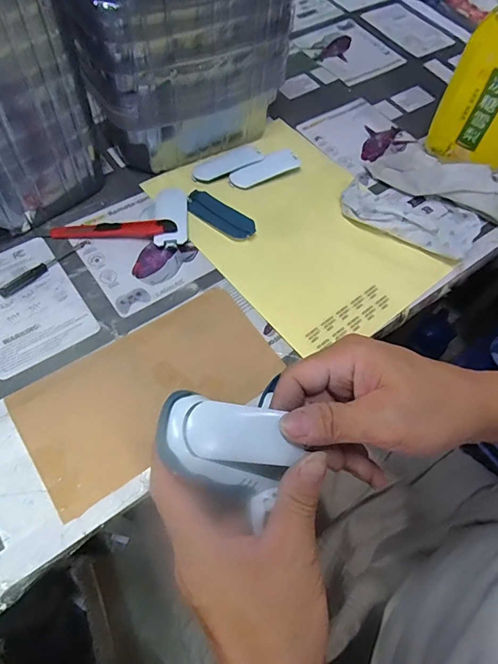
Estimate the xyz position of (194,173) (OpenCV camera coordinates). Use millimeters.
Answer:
(-61, -179, 478)

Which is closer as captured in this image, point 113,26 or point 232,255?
point 113,26

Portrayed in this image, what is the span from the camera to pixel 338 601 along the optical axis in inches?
17.45

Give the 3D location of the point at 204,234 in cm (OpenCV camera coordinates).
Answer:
(-4.6, -10.0, 43.8)

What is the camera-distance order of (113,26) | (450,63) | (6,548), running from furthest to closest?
(450,63) > (113,26) > (6,548)

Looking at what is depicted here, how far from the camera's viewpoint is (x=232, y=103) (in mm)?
449

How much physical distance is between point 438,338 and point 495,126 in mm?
573

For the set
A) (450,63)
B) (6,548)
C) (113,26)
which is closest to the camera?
(6,548)

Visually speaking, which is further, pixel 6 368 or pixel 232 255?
pixel 232 255

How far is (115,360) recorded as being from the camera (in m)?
0.362

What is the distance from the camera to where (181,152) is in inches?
18.62

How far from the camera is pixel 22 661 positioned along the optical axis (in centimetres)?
60.5

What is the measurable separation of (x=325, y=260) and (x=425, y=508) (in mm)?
295

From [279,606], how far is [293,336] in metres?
0.218

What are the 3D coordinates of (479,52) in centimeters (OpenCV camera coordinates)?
(22.6, -27.4, 41.4)

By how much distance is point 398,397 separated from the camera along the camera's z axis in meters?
0.249

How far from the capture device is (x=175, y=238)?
16.50 inches

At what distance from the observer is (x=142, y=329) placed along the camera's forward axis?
38.0 centimetres

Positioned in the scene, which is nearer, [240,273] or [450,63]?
[240,273]

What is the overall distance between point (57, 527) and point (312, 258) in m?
0.325

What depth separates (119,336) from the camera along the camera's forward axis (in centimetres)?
37.7

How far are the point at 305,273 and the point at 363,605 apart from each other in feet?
1.057

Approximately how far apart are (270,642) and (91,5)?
1.443 feet
